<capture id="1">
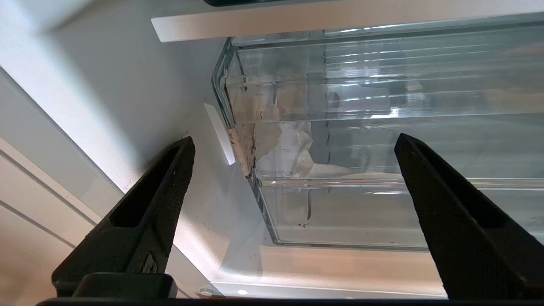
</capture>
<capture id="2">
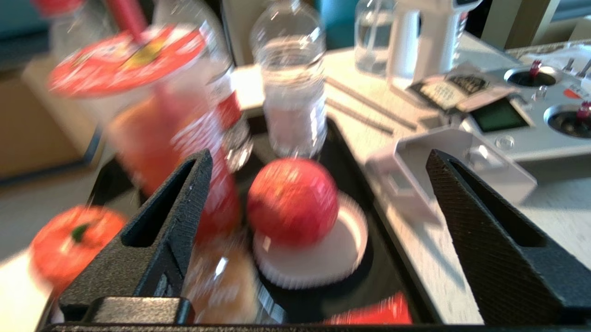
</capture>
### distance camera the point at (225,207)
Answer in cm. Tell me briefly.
Around 27.0 centimetres.

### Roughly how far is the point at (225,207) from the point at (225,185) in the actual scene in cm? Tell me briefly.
Somewhere around 2.2 centimetres.

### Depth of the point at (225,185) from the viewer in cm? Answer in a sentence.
It's roughly 26.1 centimetres from the lens.

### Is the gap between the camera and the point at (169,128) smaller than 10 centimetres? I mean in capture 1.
No

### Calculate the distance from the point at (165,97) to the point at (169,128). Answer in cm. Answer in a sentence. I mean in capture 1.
I'd say 3.4 centimetres.

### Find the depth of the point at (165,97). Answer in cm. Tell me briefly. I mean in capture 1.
Maybe 22.9 centimetres.

